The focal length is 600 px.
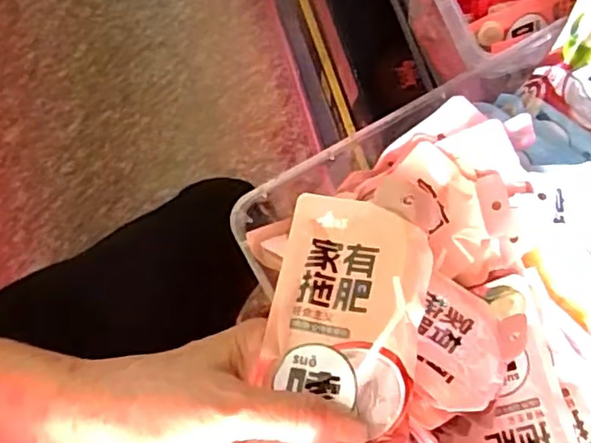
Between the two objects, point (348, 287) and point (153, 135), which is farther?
point (153, 135)

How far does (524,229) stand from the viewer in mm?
341

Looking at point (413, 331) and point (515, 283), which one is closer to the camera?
point (413, 331)

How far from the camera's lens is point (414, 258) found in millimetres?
279

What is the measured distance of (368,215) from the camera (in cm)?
29.5

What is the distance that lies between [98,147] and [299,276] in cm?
92.1

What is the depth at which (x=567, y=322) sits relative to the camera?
344mm

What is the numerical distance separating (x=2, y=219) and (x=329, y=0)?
669 millimetres

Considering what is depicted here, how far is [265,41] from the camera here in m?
1.17

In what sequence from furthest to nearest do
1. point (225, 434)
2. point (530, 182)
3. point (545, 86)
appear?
point (545, 86), point (530, 182), point (225, 434)

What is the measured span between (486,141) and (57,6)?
111.8cm

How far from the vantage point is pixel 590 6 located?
349 millimetres

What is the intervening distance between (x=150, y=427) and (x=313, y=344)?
2.92 inches

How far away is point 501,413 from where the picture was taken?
1.061 ft

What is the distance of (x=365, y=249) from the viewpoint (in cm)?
28.9

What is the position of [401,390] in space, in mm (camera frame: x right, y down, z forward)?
(46, 73, 258)

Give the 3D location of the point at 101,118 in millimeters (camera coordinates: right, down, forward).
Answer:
(-349, -188, 1142)

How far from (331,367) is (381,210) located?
0.260 ft

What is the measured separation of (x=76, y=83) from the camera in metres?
1.18

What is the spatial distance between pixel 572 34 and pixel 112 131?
0.92 meters

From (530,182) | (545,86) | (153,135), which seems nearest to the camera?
(530,182)

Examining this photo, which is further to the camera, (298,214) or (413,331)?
(298,214)

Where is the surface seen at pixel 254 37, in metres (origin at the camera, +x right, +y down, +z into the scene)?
(-0.078, -0.357, 1.178)
